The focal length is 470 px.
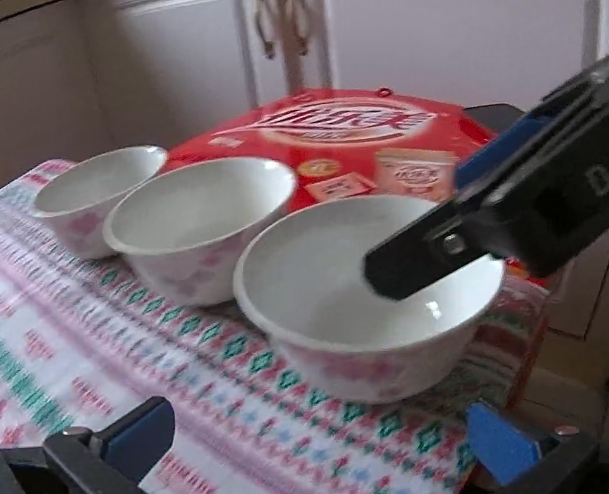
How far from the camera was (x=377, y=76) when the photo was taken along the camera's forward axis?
0.715 metres

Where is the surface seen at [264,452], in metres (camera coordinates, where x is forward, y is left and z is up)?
(0.180, 0.017, -0.084)

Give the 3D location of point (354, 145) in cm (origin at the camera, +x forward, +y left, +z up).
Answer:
(46.9, -5.0, 10.3)

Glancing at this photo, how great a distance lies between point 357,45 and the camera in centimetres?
70.3

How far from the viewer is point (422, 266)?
0.439 ft

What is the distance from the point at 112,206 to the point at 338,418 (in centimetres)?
19.5

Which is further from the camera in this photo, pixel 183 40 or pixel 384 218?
pixel 183 40

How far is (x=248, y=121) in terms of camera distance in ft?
1.849

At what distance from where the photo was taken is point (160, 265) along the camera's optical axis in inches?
8.72

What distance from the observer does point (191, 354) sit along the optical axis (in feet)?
0.762

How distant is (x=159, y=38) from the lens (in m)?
0.911

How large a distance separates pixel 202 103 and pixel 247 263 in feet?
2.717

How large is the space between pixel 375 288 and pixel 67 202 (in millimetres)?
288

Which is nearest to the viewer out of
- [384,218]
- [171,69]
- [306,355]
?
[306,355]

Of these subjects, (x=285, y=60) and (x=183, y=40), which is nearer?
(x=285, y=60)

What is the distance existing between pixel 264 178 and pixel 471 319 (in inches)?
6.78

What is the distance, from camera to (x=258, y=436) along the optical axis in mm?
187

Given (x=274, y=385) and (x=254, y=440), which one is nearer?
(x=254, y=440)

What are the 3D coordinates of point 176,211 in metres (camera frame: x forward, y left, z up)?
(0.295, 0.082, 0.023)

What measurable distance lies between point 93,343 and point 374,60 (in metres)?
0.618

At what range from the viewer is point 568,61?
0.530m

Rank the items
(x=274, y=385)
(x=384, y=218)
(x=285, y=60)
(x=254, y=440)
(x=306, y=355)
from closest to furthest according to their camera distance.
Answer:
(x=306, y=355), (x=254, y=440), (x=274, y=385), (x=384, y=218), (x=285, y=60)

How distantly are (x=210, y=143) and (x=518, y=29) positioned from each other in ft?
1.424
